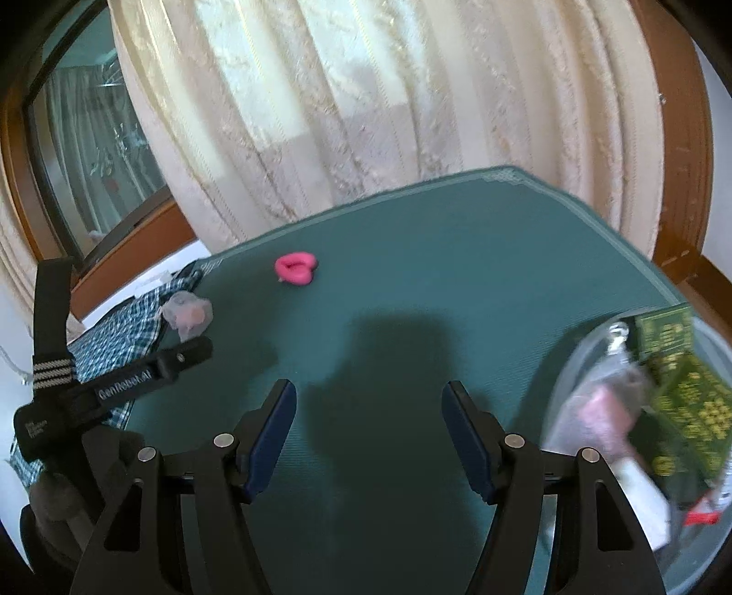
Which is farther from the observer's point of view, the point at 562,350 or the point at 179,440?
the point at 179,440

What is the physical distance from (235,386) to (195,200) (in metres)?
0.474

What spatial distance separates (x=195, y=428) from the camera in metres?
0.244

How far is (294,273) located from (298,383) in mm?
166

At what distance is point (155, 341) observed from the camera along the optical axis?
0.397 m

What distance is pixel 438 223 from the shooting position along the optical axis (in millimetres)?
404

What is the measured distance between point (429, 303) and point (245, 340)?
0.225 meters

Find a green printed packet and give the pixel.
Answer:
(686, 389)

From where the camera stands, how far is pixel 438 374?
8.65 inches

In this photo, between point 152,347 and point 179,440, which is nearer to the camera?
point 179,440

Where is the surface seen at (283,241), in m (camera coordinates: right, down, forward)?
(-0.163, -0.135, 0.531)

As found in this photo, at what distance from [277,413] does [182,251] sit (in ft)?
2.322

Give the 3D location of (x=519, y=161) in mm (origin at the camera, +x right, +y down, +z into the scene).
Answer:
(352, -342, 514)

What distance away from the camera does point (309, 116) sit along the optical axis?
16.95 inches

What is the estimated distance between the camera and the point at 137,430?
263 millimetres

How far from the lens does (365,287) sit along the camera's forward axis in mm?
336

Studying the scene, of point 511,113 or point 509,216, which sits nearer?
point 509,216

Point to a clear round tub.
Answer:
(631, 435)

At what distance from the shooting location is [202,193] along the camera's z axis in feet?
1.670
